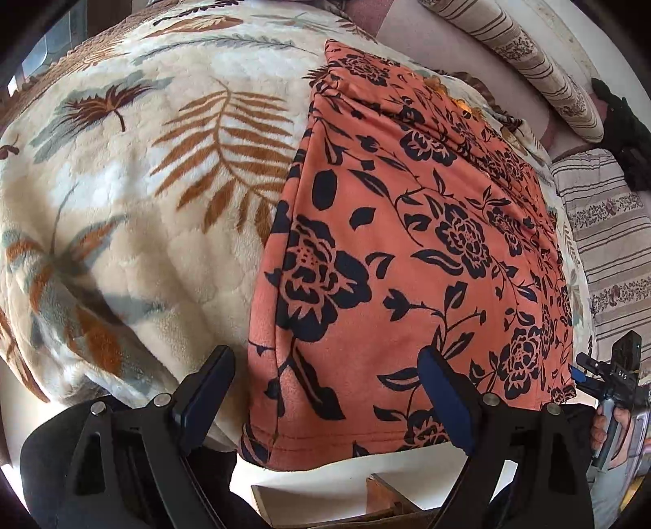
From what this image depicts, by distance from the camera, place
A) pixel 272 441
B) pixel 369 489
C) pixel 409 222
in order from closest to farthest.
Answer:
1. pixel 272 441
2. pixel 409 222
3. pixel 369 489

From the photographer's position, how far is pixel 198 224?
0.374 feet

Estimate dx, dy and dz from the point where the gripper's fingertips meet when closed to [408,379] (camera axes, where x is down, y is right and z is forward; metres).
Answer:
(0.025, 0.051, 0.006)

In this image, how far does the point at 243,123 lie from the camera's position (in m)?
0.148

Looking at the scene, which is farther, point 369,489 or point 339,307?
point 369,489

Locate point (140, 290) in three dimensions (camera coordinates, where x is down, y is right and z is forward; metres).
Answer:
(0.005, -0.083, 0.091)

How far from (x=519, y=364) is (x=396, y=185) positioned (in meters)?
0.201

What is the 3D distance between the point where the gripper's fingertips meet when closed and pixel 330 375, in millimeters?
18

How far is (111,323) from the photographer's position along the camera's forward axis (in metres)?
0.089

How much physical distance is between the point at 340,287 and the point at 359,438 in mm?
88

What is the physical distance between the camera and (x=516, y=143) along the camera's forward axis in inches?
18.17

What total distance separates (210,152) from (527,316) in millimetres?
304

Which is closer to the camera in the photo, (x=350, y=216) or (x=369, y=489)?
(x=350, y=216)

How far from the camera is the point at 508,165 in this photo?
312mm

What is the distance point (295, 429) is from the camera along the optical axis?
10.6 centimetres

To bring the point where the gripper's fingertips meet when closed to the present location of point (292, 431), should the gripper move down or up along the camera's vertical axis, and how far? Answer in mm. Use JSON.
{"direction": "down", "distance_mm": 40}

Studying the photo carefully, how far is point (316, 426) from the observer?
0.365 ft

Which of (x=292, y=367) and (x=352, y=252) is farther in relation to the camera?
(x=352, y=252)

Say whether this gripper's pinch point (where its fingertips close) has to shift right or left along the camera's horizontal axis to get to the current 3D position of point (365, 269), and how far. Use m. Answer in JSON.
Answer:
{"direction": "right", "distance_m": 0.024}

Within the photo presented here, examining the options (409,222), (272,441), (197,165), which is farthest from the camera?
(409,222)

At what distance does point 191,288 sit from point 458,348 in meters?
0.170

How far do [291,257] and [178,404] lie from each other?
0.284ft

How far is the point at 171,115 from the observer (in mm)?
129

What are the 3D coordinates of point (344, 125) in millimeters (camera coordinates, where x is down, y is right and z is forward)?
(-134, 17, 186)

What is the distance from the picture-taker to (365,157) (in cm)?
17.7

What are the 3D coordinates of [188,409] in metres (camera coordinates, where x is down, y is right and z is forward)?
(0.042, -0.044, 0.064)

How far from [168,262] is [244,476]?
0.575 metres
